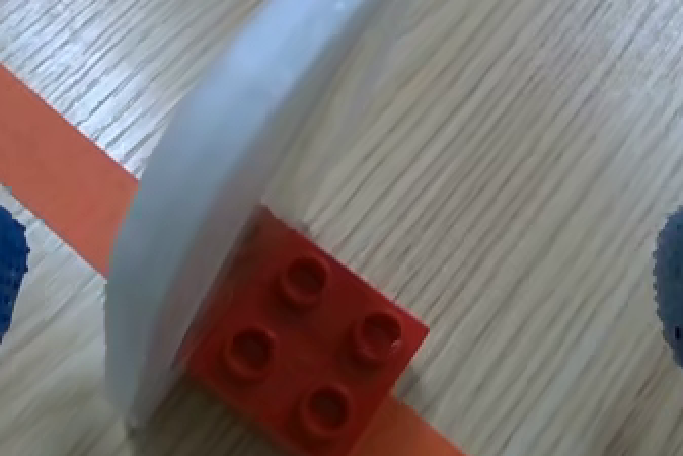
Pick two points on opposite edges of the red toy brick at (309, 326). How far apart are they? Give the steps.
Real size: about 3.2 cm
Endpoints: (243, 418), (349, 272)
Size in pixels = sqrt((349 - 243)^2 + (418 - 272)^2) = 180 px
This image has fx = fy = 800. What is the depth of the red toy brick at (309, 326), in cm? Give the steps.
Depth = focal length * real size / size in pixels = 800 * 3.2 / 180 = 14.2 cm
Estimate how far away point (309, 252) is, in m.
0.14
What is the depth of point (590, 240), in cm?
17.5
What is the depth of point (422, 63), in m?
0.19
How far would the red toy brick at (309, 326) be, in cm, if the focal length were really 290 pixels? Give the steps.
Depth = focal length * real size / size in pixels = 290 * 3.2 / 180 = 5.2 cm
